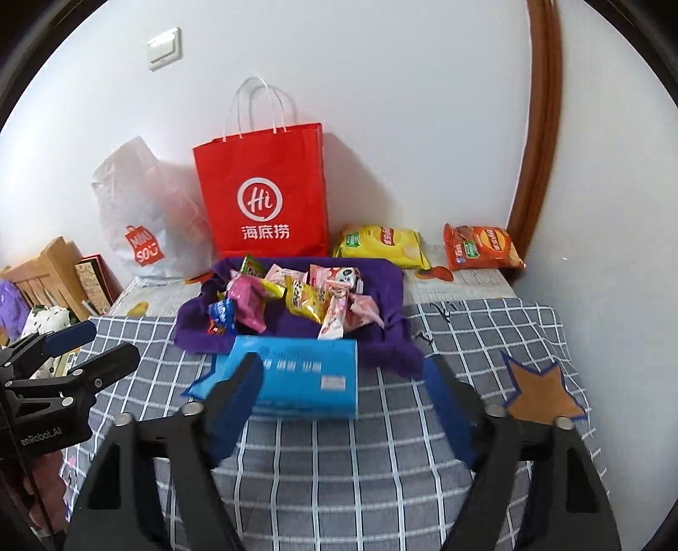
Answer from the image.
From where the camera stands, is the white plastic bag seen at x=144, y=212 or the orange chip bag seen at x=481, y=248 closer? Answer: The white plastic bag
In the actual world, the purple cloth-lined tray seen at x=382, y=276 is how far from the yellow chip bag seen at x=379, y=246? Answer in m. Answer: 0.076m
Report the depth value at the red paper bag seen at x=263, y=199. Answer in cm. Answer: 42.4cm
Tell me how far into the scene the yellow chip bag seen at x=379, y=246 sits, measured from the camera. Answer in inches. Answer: 20.0in
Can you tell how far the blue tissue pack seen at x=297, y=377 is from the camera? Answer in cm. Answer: 26.4cm
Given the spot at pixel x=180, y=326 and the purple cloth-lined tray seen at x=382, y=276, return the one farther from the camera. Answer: The purple cloth-lined tray seen at x=382, y=276
